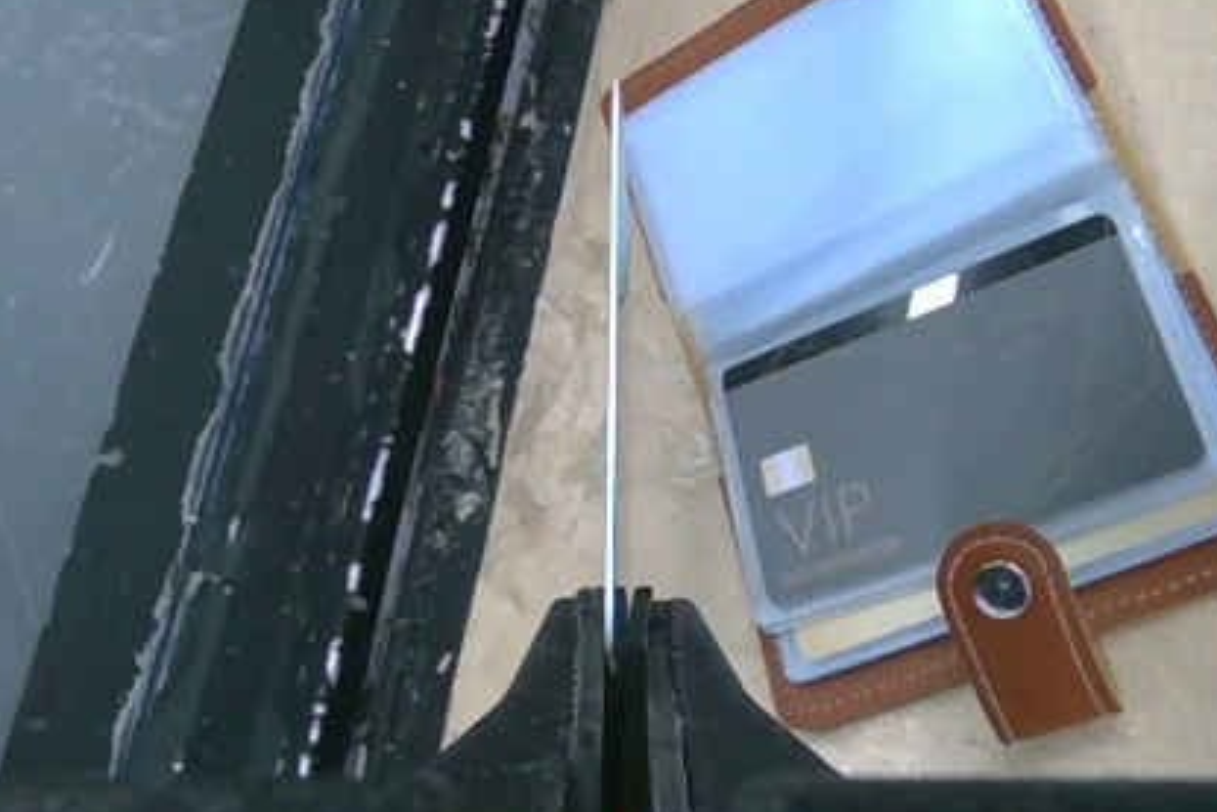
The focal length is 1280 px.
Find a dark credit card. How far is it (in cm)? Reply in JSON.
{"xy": [983, 403], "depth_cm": 24.2}
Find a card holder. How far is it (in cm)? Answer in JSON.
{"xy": [869, 145], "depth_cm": 26.7}
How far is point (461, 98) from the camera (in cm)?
36.0
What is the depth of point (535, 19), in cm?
36.1
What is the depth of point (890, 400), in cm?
25.2
